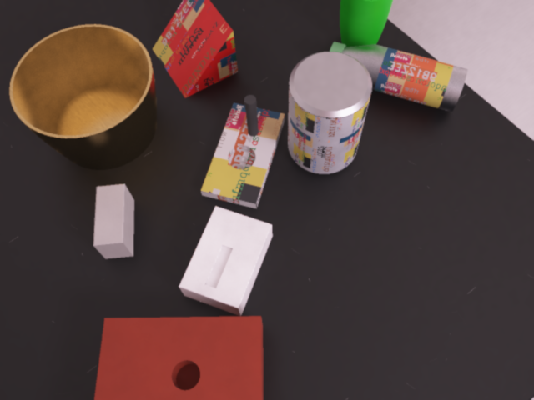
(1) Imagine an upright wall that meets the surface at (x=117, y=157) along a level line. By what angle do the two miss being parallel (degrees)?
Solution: 11
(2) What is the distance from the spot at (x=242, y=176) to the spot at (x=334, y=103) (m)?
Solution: 0.132
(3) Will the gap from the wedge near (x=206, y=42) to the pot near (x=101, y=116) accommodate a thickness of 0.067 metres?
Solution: no
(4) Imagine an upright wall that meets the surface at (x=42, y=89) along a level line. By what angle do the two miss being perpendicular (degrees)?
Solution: 80
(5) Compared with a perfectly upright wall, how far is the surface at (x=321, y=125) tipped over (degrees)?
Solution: 0
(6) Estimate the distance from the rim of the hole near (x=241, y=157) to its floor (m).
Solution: 0.010
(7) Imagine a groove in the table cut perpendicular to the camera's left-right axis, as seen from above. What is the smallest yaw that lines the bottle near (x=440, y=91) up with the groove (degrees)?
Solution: 66
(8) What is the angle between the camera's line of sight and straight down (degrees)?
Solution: 26
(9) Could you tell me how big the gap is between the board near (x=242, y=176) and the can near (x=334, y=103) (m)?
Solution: 0.011
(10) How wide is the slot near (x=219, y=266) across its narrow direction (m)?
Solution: 0.011
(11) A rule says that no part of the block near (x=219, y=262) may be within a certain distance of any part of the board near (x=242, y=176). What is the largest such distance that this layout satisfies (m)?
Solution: 0.020
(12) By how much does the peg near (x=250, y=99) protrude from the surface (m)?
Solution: 0.057
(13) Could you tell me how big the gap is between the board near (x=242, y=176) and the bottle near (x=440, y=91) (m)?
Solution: 0.074
